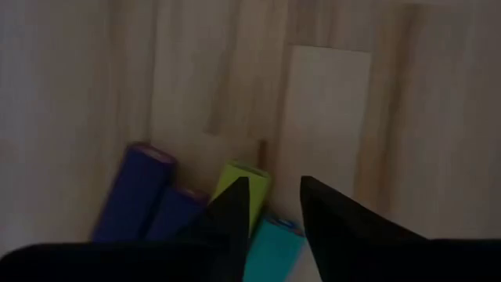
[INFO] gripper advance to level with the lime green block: 1.1 cm
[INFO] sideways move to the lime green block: left: 0.6 cm
